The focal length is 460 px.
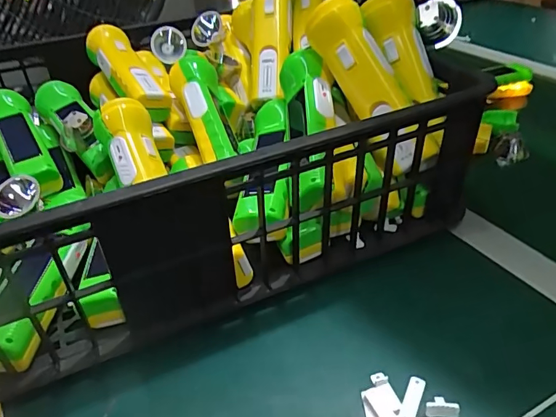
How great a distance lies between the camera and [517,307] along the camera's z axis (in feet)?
1.227

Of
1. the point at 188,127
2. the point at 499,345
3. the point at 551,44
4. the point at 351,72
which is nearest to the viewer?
the point at 499,345

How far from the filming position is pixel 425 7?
444mm

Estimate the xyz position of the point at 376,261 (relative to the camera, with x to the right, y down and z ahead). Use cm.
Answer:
(8.7, 4.7, 41.0)

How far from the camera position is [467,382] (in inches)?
12.32

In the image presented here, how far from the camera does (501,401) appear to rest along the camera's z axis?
302mm

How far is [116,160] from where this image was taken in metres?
0.403

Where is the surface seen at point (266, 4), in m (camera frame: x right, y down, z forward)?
(-0.014, -0.225, 0.513)

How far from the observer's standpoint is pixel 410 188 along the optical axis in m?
0.406

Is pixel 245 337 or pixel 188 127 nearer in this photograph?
pixel 245 337

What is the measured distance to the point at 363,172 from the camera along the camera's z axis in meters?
0.374

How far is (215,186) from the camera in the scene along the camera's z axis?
0.299 m

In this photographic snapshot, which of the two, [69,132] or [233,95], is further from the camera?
[233,95]

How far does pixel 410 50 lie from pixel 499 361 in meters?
0.259

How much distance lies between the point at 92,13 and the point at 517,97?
63.6 centimetres

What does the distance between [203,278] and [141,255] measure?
55 mm

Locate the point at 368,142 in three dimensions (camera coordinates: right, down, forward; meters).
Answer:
(0.068, -0.050, 0.352)

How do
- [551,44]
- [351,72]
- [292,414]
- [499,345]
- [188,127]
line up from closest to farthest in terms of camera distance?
[292,414]
[499,345]
[351,72]
[188,127]
[551,44]

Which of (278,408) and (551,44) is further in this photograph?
(551,44)

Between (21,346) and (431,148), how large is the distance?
34.7 centimetres

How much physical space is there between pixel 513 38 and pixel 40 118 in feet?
3.505

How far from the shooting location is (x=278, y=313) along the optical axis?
36.9cm

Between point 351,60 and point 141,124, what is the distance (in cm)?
19.9
